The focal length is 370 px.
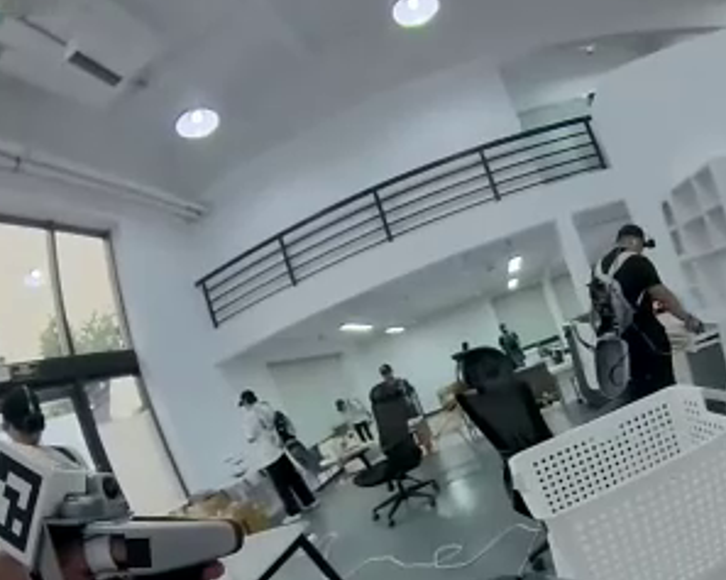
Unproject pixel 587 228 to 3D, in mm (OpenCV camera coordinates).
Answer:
(2809, -954, 4345)

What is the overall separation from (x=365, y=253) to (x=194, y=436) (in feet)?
10.591

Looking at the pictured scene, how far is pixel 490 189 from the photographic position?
467.5 cm

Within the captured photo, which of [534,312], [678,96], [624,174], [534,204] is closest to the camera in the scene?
[678,96]

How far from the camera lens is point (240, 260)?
5.663 m

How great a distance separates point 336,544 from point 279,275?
140.20 inches

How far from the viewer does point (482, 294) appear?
17.643 feet

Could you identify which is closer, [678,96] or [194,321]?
[678,96]

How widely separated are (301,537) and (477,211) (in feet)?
13.846

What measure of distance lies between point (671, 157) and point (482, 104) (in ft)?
8.896

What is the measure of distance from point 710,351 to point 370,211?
4.257 m

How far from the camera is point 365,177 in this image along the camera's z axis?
5181mm

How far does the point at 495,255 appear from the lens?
4876 millimetres

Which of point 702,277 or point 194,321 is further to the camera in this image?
point 194,321

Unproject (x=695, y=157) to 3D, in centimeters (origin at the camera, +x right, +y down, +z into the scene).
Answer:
(252.4, -131.7, 228.2)

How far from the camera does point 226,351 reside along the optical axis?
568.9 centimetres

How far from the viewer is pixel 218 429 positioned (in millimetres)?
5076

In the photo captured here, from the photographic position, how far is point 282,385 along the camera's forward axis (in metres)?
5.713

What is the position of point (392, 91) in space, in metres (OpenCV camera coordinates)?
(0.242, -2.696, 5.188)

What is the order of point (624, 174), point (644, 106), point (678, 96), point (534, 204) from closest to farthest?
point (678, 96), point (644, 106), point (624, 174), point (534, 204)

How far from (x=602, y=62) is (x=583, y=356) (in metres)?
4.351

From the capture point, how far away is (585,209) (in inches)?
164.34

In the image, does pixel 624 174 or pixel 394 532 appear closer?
pixel 394 532
